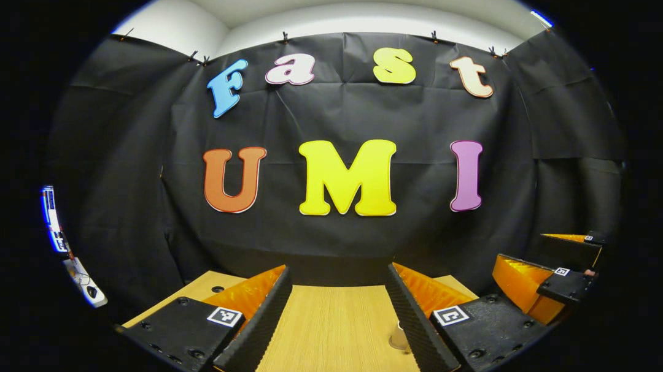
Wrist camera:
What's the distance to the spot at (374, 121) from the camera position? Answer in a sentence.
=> The distance between the lens and the spot at (374, 121) is 40.2cm.
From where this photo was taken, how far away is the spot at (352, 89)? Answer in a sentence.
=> Relative to the camera, the spot at (352, 89) sits at a depth of 40.4cm.
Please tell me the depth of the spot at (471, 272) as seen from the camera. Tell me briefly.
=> Measured from the camera, the spot at (471, 272) is 39.4cm away.
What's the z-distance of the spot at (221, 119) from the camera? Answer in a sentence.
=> Along the camera's viewing axis, the spot at (221, 119) is 41.2cm out.
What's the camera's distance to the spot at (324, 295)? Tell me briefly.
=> The depth at the spot at (324, 295) is 40.6cm.
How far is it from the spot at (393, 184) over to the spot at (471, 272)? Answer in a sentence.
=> A string stretched from the spot at (393, 184) to the spot at (471, 272) would measure 37.9cm.
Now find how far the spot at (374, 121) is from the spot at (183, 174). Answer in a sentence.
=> Between the spot at (183, 174) and the spot at (374, 121), the distance is 49.3cm.
